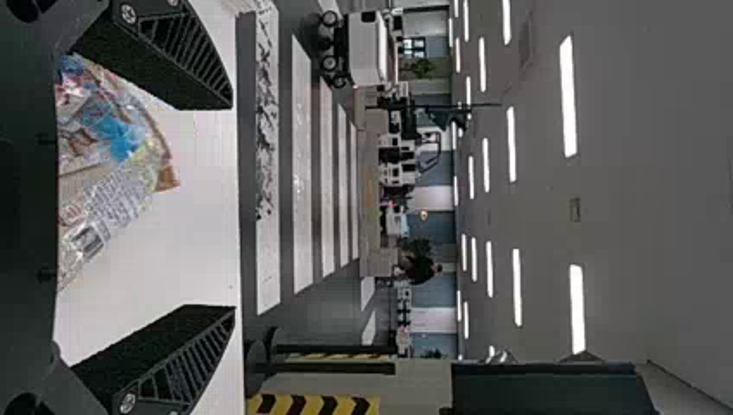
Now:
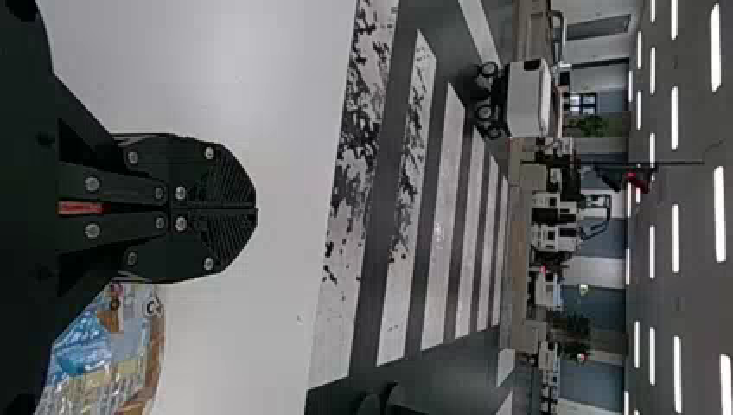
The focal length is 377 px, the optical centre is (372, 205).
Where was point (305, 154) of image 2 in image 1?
[218, 168]
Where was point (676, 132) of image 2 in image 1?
[484, 77]
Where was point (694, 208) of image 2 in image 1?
[497, 140]
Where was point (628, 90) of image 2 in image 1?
[449, 36]
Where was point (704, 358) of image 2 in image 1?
[504, 254]
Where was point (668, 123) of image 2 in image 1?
[478, 69]
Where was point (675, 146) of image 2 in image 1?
[483, 89]
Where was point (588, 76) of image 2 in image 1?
[417, 21]
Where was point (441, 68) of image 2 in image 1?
[284, 19]
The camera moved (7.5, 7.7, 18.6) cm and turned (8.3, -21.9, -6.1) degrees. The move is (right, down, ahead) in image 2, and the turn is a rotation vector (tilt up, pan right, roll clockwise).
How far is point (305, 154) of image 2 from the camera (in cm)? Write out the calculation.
Match in image 1: (218, 168)
Lens distortion: small
Corrected for the turn = (218, 168) rotated by (-8.3, 21.9, 6.1) degrees = (372, 216)
Parallax in x = 372 - 305 = 67 px
Pixels from centre = 372 - 372 = 0 px
Depth = (focal length * move right - pixels from centre * move ahead) / parallax = (377 * 7.5 - 0 * 18.6) / 67 = (2827.5 - 0) / 67 = 2827.5 / 67 = 42.2 cm
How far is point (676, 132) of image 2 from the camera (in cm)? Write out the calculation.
Match in image 1: (484, 77)
Lens distortion: small
Corrected for the turn = (484, 77) rotated by (-8.3, 21.9, 6.1) degrees = (676, 138)
Parallax in y = 138 - 132 = 6 px, too small to triangulate
Depth by eye ~ 682.3 cm
